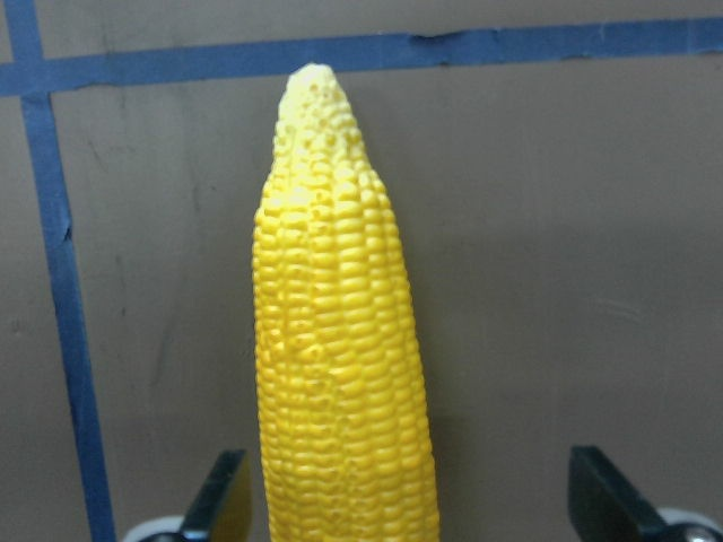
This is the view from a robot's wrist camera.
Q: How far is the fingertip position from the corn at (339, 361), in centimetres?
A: 4.9
